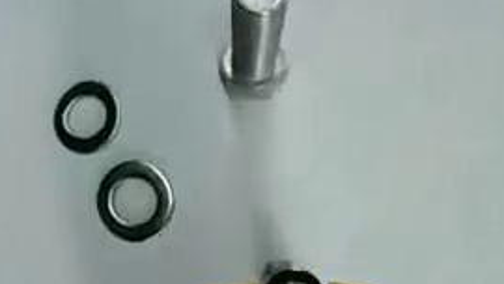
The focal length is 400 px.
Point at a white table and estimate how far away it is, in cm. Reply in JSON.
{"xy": [491, 40], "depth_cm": 21.7}
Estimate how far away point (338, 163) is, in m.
0.184
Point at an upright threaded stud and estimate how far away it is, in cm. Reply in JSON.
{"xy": [254, 34], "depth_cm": 14.3}
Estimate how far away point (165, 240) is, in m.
0.165
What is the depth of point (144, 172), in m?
0.172
